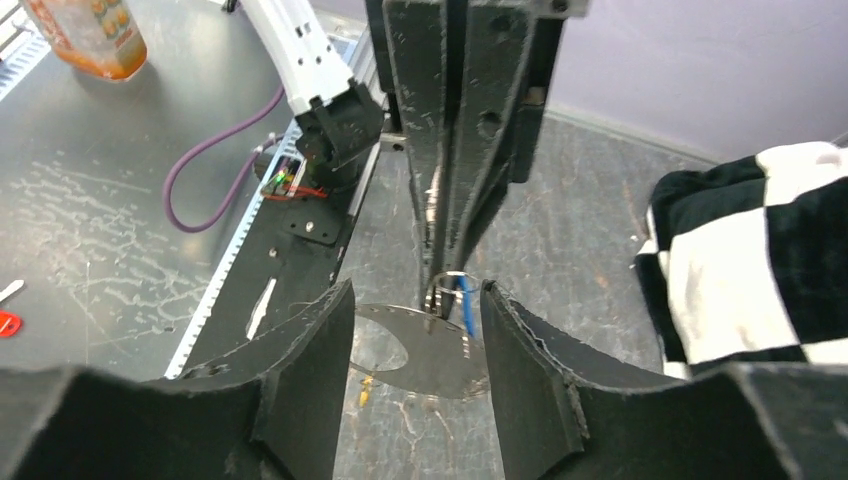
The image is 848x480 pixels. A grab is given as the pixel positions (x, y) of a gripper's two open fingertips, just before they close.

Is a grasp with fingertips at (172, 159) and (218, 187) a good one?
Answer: Yes

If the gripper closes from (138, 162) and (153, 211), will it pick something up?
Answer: No

